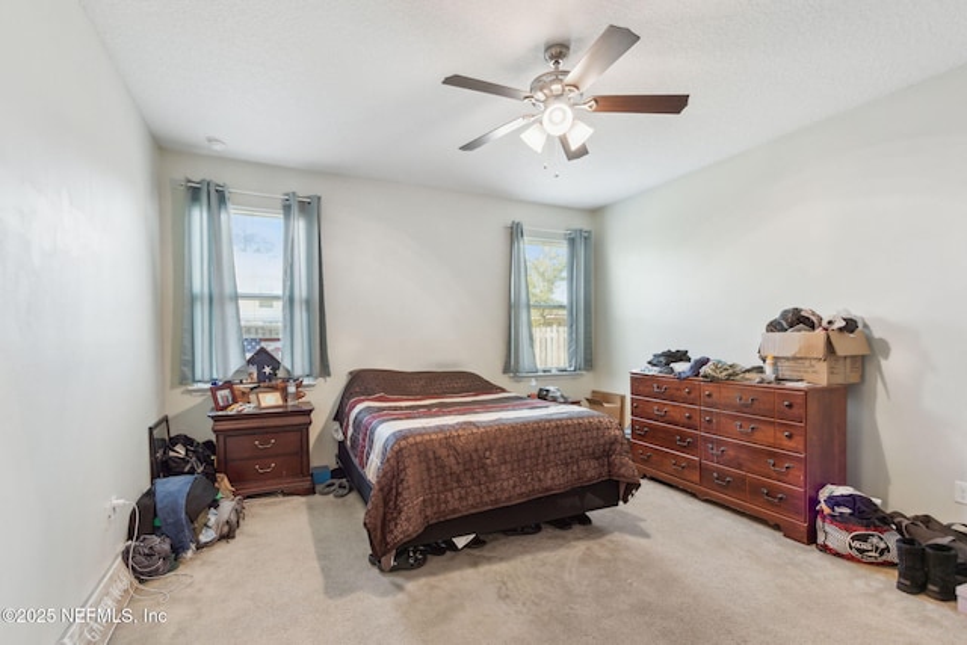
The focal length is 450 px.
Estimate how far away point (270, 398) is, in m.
3.662
